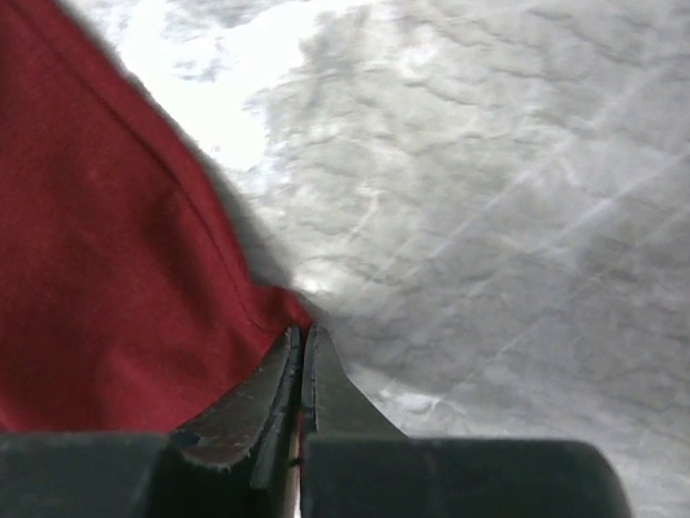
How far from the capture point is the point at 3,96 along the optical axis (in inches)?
4.84

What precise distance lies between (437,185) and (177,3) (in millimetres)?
71

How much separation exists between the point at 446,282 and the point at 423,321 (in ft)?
0.04

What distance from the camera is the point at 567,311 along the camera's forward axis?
0.14 metres

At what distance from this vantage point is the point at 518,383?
0.15 metres

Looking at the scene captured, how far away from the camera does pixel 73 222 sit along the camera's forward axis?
0.13 m

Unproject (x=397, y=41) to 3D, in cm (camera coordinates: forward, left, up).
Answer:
(11.4, -1.1, 4.5)

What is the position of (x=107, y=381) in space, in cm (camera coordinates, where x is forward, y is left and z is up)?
(14.7, 6.6, -3.4)

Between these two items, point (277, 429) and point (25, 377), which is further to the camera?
point (25, 377)

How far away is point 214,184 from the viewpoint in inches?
5.39

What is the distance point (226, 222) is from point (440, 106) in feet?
0.19

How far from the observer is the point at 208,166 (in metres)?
0.14

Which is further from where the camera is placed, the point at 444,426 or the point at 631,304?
the point at 444,426

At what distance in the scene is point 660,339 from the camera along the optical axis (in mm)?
134

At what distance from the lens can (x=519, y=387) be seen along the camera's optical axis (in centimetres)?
14.8

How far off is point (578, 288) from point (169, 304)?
0.10 m

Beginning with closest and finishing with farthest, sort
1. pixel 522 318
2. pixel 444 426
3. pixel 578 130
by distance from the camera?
1. pixel 578 130
2. pixel 522 318
3. pixel 444 426

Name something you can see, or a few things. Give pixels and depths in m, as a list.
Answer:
- cloth (28, 248): 0.129 m
